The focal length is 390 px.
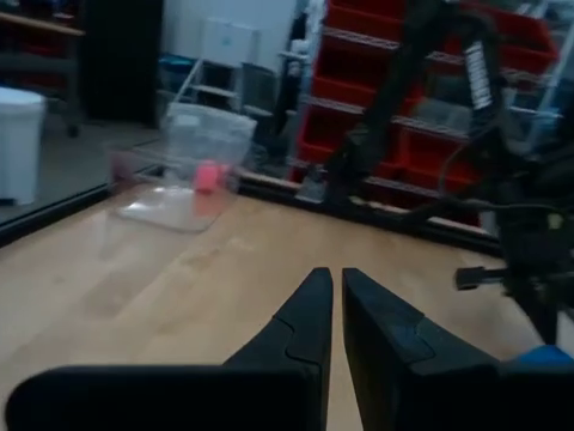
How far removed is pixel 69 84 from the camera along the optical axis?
3.754m

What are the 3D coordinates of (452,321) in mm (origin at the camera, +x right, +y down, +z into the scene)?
(207, 132, 473)

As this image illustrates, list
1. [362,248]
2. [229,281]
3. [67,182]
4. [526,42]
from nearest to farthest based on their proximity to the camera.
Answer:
1. [229,281]
2. [362,248]
3. [526,42]
4. [67,182]

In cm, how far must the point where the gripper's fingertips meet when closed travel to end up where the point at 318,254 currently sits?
47.5

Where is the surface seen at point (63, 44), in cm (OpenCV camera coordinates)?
(-208.8, -159.7, 369.3)

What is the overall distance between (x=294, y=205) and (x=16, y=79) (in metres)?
3.828

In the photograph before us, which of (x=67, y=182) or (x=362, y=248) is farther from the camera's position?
(x=67, y=182)

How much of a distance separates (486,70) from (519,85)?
1.635m

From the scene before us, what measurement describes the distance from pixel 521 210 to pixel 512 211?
12 millimetres

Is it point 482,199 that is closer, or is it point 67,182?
point 482,199

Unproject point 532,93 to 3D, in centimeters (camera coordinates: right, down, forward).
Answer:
(117.5, -58.0, 179.8)

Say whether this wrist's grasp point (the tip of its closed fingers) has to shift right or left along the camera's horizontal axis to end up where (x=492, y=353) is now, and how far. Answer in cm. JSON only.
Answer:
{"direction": "right", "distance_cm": 21.5}

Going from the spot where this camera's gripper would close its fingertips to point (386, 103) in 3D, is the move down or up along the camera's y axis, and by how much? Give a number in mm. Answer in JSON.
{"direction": "up", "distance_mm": 210}

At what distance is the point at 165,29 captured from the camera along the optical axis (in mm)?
4731

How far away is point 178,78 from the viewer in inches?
191.76

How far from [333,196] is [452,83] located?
73.08 inches

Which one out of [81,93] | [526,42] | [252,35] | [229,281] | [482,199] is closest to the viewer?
[229,281]

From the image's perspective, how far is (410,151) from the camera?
6.902 ft

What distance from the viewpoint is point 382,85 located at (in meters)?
0.647

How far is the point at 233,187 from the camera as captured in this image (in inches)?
29.30

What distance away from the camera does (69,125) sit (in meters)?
3.906

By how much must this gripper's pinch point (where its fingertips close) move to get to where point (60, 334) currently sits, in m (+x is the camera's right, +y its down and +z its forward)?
(-0.204, 0.080, 0.219)

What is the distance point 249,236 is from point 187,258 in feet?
0.410

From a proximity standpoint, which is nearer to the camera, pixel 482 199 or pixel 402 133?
pixel 482 199

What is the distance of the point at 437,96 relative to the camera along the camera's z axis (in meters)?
2.222

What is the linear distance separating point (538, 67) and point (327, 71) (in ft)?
3.235

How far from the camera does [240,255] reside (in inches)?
20.78
